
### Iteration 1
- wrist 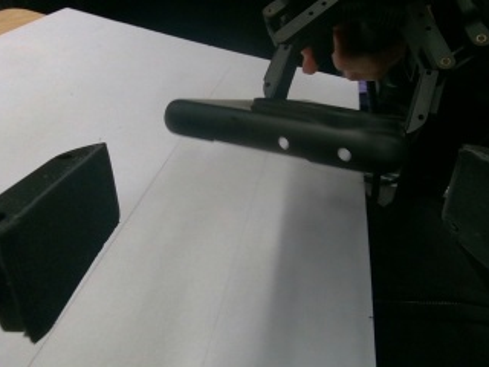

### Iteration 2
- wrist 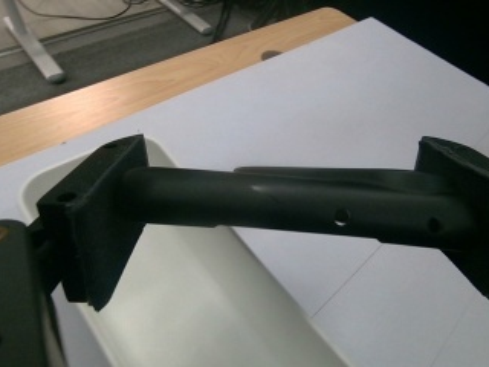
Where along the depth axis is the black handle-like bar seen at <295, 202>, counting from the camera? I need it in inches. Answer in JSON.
{"answer_in": 3.2}
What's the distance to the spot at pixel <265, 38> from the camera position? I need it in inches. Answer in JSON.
{"answer_in": 22.8}
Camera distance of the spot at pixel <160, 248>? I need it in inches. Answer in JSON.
{"answer_in": 11.7}
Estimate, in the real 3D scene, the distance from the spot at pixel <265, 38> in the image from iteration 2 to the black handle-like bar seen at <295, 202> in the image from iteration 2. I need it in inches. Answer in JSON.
{"answer_in": 22.1}
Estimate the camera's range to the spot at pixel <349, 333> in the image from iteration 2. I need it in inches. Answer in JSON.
{"answer_in": 10.7}
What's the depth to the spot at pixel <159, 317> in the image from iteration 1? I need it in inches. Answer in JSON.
{"answer_in": 8.5}
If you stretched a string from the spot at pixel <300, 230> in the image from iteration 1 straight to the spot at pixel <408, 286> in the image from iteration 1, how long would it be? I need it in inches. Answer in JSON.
{"answer_in": 4.0}
